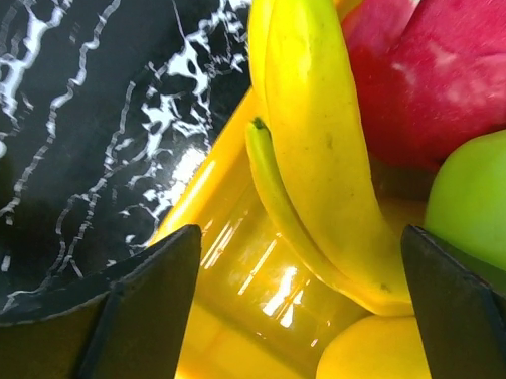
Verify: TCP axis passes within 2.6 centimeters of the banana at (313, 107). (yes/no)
no
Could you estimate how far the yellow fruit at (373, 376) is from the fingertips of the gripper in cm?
7.6 centimeters
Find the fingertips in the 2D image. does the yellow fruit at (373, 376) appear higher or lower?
lower
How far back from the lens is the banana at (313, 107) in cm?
10.8 centimeters
